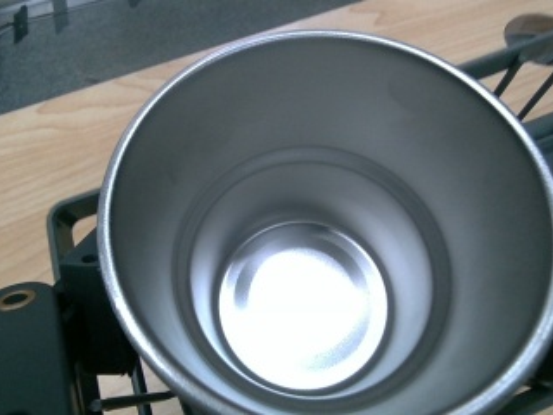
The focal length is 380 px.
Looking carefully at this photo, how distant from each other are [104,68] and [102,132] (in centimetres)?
104.3

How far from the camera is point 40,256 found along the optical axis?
21.2 cm

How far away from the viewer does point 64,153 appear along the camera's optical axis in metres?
0.241

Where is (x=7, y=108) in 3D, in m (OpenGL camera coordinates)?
(-0.791, 0.293, -1.088)

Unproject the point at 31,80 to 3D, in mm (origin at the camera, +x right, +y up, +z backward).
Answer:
(-745, 387, -1127)

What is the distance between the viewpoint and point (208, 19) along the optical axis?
3.899 ft

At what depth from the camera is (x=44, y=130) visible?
0.249 m

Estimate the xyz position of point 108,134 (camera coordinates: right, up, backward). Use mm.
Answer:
(-111, 48, -245)

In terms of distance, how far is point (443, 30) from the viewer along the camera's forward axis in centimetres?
26.8

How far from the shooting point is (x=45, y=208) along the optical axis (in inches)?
8.86

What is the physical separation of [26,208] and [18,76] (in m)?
1.185

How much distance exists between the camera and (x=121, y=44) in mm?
1169

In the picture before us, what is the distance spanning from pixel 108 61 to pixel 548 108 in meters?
1.203

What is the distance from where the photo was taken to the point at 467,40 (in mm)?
263

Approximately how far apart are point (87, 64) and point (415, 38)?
3.785 ft

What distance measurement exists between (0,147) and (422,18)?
1.008 feet

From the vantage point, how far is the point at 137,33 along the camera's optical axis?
1184mm
